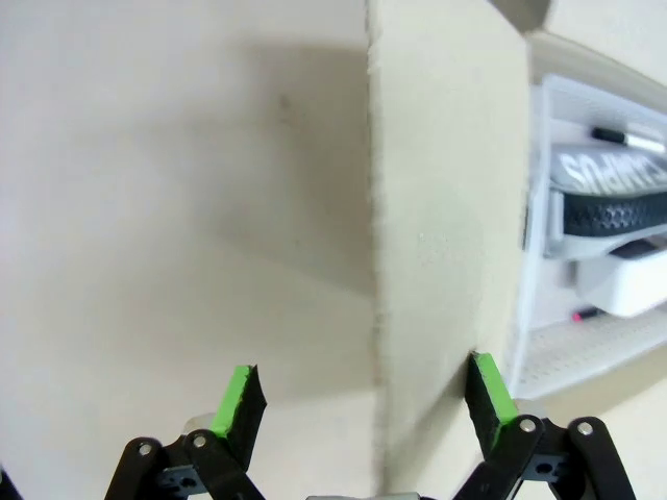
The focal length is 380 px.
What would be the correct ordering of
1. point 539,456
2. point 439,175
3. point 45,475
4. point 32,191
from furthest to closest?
point 45,475 → point 32,191 → point 439,175 → point 539,456

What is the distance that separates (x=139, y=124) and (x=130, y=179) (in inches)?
1.41

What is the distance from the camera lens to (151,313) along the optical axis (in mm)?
236

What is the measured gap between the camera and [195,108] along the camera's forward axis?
21.2cm

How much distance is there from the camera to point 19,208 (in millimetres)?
199

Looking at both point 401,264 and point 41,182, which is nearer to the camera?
point 401,264

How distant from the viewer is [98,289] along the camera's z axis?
8.84 inches

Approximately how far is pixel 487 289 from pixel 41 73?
11.67 inches

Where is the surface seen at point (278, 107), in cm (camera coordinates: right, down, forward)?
(-3.4, -9.2, 22.2)

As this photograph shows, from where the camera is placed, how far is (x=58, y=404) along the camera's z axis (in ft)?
0.78

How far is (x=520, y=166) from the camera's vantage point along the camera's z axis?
129mm

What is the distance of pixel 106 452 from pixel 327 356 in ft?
0.71

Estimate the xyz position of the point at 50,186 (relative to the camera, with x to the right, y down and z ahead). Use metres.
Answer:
(-0.191, -0.047, 0.202)

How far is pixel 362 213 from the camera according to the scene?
248mm

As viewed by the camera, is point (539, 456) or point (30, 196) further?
point (30, 196)

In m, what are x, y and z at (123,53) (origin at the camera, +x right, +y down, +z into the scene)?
(-0.135, -0.131, 0.193)

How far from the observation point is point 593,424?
0.261 ft

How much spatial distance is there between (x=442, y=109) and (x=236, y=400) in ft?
0.37

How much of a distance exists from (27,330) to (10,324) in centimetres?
1.8

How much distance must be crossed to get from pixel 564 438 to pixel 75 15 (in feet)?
1.11

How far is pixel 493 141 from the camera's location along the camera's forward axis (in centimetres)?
11.8

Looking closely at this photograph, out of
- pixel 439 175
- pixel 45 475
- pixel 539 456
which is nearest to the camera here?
pixel 539 456

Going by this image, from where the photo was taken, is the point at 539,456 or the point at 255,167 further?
the point at 255,167
